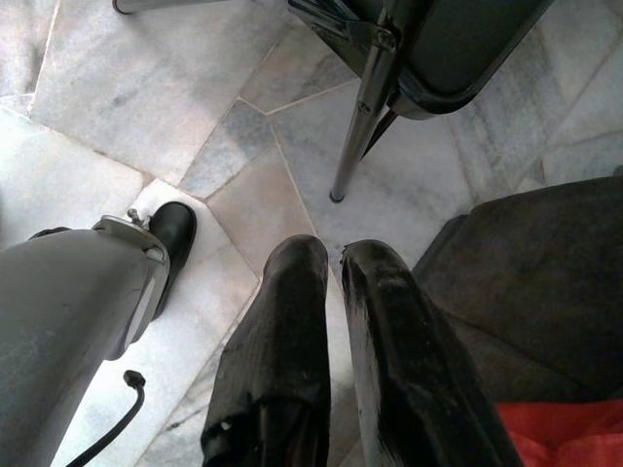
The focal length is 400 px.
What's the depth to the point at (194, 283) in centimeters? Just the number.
63.7
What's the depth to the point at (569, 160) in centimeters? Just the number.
75.9
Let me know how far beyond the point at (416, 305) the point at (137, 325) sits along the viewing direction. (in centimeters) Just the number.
28.8
